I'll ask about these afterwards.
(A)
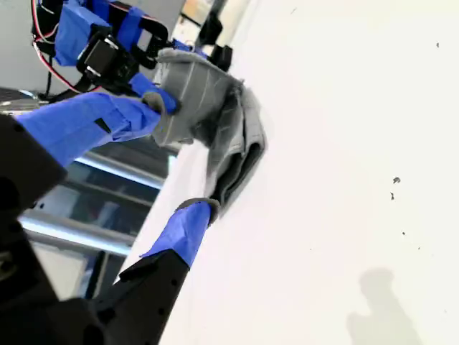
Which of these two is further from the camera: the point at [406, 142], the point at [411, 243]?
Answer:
Looks like the point at [406, 142].
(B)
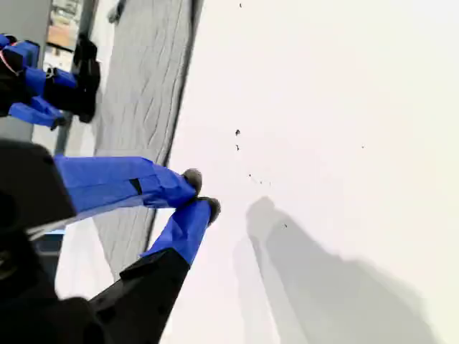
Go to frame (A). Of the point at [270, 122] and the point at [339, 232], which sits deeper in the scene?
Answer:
That's the point at [270, 122].
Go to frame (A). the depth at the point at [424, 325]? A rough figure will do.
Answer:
The camera is 0.12 meters from the point at [424, 325].
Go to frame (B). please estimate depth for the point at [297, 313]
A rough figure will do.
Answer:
0.13 meters, roughly.
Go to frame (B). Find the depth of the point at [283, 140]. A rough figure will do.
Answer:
Maybe 0.15 meters.
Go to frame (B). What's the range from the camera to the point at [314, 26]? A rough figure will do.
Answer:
The camera is 0.14 meters from the point at [314, 26].
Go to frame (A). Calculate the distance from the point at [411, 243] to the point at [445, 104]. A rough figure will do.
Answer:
Close to 0.07 meters.
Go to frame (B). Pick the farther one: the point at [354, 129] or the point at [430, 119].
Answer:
The point at [354, 129] is the farther one.
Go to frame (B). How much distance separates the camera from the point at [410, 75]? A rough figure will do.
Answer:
Estimated at 0.11 meters.
